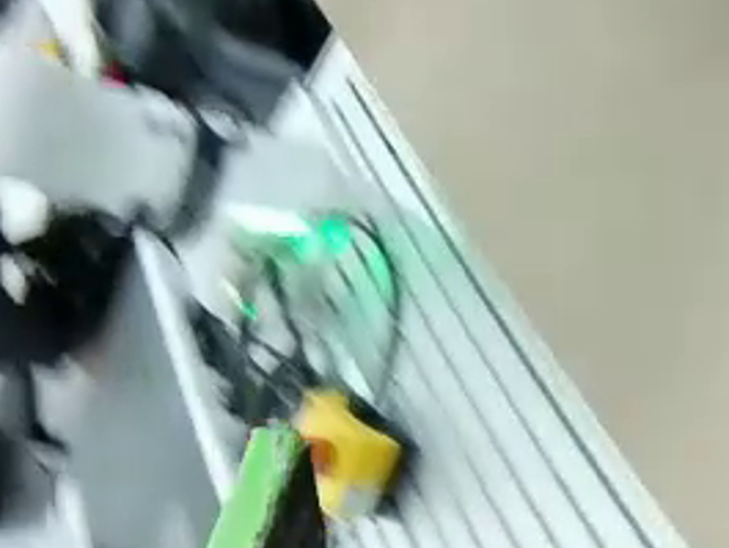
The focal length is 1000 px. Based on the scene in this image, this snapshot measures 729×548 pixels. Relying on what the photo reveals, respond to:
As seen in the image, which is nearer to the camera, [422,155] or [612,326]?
[612,326]

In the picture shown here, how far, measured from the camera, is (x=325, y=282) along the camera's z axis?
38.44 inches

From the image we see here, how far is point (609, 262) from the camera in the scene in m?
0.44

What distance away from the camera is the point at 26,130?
83.3 cm

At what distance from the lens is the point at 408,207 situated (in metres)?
0.88

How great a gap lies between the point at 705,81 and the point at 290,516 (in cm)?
34.3

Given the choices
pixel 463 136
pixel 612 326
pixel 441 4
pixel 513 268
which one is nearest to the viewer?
pixel 612 326

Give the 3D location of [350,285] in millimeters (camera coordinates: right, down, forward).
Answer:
(-13, 10, 935)

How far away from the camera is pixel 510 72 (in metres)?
0.54

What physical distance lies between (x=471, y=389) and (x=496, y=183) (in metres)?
0.27

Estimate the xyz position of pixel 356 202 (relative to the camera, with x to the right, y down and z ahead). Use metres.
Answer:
(-0.009, -0.069, 0.967)

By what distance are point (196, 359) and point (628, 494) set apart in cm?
61.6

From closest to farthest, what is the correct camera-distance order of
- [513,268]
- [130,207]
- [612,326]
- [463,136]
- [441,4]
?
[612,326] < [513,268] < [463,136] < [441,4] < [130,207]

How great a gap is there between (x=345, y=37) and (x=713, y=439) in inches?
17.68

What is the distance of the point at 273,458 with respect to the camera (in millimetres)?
136

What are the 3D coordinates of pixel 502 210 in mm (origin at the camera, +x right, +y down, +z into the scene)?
(71, -33, 517)

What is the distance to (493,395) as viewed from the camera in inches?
28.72

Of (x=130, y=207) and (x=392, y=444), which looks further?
(x=130, y=207)

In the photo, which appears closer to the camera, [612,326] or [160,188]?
[612,326]

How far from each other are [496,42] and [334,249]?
437 millimetres

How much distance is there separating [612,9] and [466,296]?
1.143ft

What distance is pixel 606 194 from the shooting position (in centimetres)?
45.2

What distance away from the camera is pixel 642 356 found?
414mm
